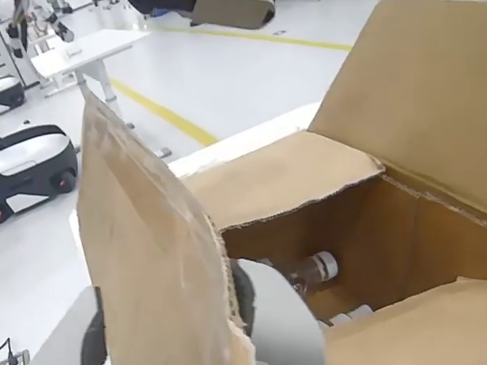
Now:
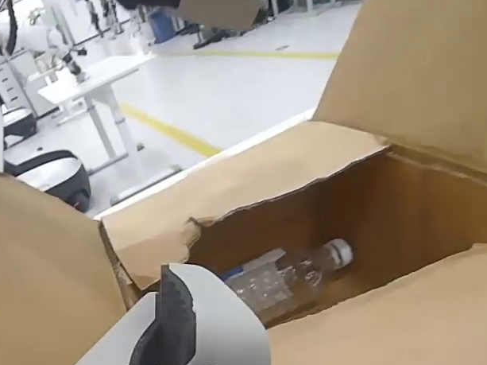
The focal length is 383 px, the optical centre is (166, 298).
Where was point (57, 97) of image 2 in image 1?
[48, 70]
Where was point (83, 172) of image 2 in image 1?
[70, 149]
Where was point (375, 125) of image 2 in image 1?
[371, 145]
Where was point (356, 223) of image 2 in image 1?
[344, 237]
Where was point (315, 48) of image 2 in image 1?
[313, 37]
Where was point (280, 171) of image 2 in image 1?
[274, 186]
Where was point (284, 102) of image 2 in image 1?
[279, 89]
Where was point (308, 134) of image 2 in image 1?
[305, 148]
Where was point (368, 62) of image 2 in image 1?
[369, 78]
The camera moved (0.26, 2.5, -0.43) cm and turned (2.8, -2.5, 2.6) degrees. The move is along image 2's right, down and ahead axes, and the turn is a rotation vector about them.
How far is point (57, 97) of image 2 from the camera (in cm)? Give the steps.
In image 1: (48, 70)
Lens distortion: too large to triangulate
Depth ≈ 199.3 cm
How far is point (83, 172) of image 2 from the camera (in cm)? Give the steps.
In image 1: (70, 149)
Lens distortion: small
Corrected for the turn = (70, 149) rotated by (-2.8, 2.5, -2.6) degrees = (83, 176)
Disparity in y = 176 − 172 = 4 px, too small to triangulate
Depth ≈ 220.2 cm
